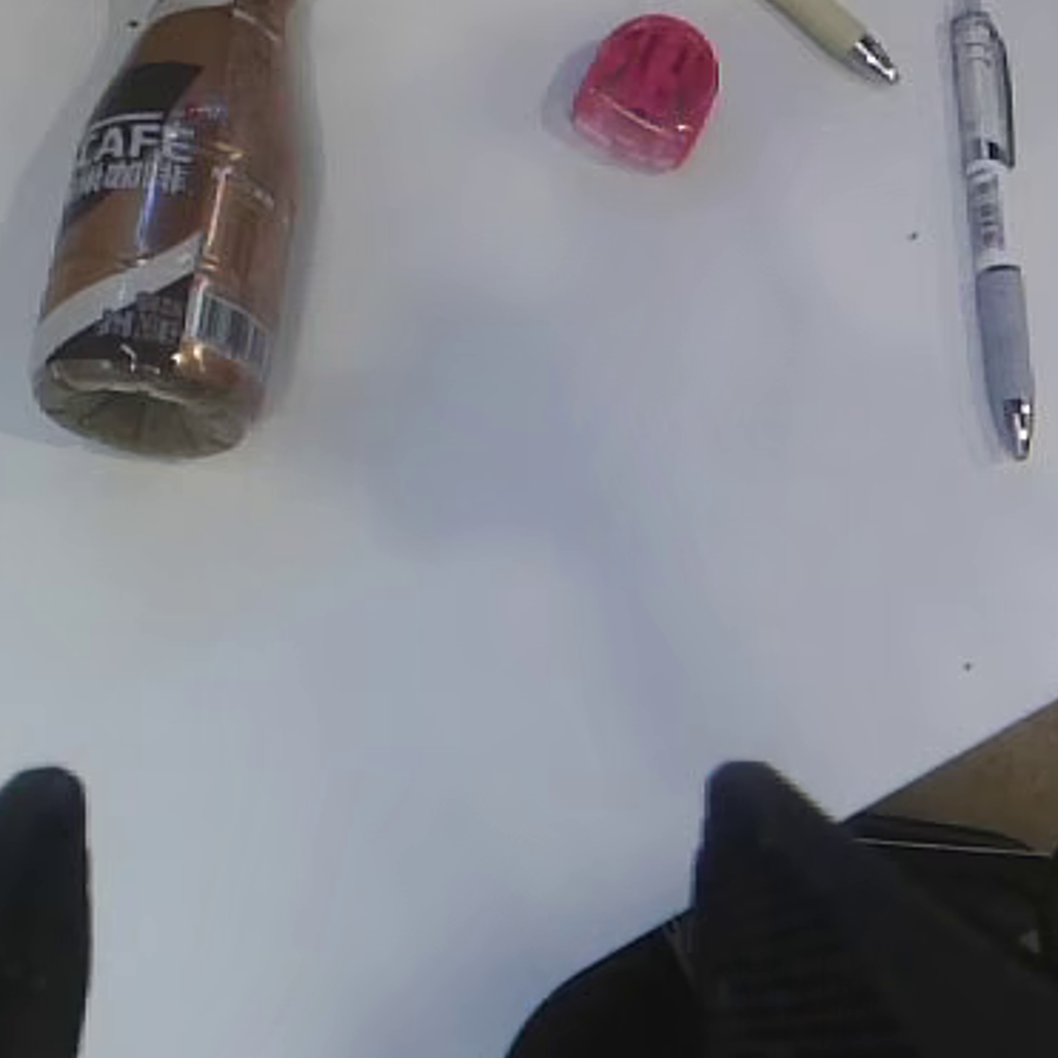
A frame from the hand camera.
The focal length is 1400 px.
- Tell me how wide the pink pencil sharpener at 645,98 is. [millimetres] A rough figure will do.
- Probably around 36 mm.
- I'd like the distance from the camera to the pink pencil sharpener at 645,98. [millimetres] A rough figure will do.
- 398 mm or so.
